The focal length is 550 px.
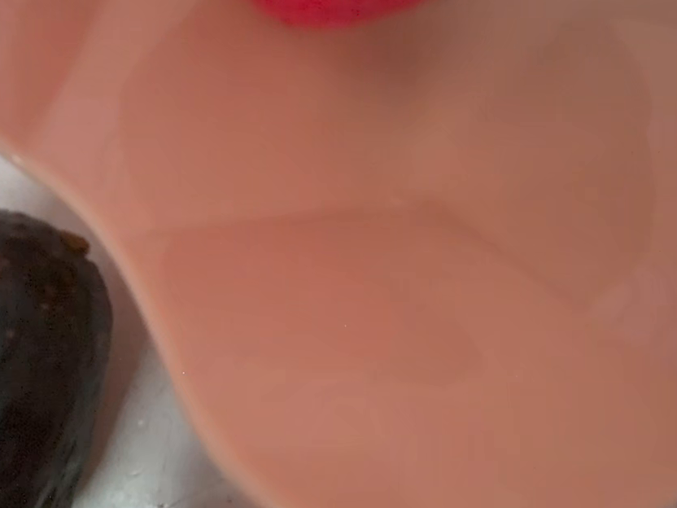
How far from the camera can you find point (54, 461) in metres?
0.085

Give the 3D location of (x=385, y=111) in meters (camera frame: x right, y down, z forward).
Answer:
(0.007, -0.022, 0.100)

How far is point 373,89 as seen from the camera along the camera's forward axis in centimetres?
10.2

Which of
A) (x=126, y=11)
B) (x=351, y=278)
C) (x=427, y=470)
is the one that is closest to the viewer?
(x=427, y=470)

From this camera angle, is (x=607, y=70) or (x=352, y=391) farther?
(x=607, y=70)

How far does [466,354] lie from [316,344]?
0.055 ft

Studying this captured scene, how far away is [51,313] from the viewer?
82 millimetres

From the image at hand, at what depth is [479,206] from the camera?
0.091 metres

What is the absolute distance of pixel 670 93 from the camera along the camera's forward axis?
0.335ft

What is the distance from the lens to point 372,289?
7.1 centimetres

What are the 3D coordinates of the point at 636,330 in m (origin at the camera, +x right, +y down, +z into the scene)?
(0.033, 0.009, 0.071)

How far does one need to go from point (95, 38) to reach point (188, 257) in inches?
1.65

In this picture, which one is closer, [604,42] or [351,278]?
[351,278]

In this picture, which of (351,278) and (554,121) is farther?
(554,121)

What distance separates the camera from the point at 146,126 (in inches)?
3.13

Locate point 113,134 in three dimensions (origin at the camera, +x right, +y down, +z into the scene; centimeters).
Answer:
(-3.3, -1.6, 7.6)

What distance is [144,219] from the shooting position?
0.070m

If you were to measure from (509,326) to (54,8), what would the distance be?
80 mm

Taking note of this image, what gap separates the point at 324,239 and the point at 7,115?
4.6 centimetres

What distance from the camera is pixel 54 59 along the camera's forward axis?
0.257ft

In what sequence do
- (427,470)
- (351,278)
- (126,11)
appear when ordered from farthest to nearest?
(126,11) → (351,278) → (427,470)

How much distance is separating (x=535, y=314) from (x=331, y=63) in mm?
55
